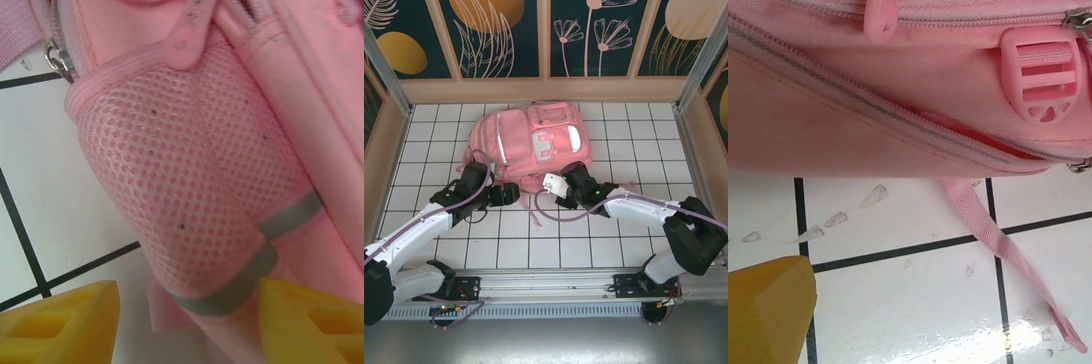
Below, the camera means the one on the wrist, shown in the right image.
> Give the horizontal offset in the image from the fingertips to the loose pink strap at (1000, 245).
0.016 meters right.
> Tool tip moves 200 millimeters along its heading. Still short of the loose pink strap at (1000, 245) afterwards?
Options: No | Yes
No
